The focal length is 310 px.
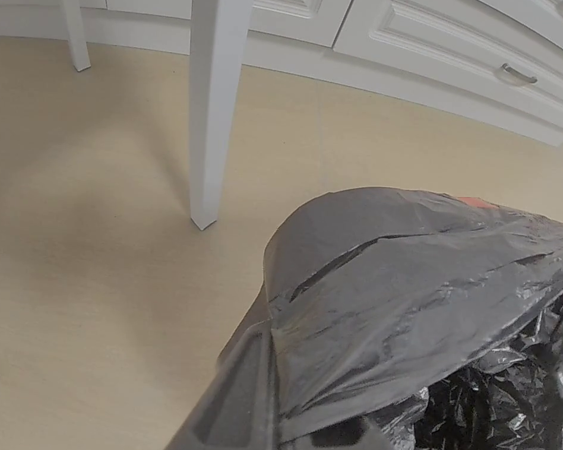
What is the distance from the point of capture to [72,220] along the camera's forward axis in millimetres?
350

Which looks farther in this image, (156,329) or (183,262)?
(183,262)

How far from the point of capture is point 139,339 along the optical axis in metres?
0.326

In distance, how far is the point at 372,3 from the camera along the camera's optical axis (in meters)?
0.393

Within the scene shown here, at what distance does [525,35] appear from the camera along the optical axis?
0.406m

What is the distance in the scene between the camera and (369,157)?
51.4cm

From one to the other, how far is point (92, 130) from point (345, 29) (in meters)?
0.440

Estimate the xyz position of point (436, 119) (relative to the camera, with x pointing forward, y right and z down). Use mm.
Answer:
(609, 346, -223)

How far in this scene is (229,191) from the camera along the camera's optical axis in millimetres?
425

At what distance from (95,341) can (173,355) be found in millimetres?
91

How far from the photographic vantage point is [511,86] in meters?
0.526

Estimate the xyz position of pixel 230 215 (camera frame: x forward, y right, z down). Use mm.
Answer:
(411, -69, -12)

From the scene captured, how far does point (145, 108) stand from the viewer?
0.441m

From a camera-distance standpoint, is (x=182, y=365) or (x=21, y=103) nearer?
(x=182, y=365)

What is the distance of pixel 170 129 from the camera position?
1.437 ft

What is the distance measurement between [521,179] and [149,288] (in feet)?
2.573

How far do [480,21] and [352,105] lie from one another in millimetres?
286

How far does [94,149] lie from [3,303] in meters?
0.239

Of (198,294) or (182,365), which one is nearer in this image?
(182,365)

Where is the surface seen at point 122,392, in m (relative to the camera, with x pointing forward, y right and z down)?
(0.300, -0.170, 0.189)

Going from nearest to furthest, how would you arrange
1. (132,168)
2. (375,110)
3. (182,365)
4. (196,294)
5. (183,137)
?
1. (182,365)
2. (196,294)
3. (132,168)
4. (183,137)
5. (375,110)

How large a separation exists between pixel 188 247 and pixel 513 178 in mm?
696

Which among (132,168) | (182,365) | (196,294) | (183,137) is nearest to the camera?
(182,365)
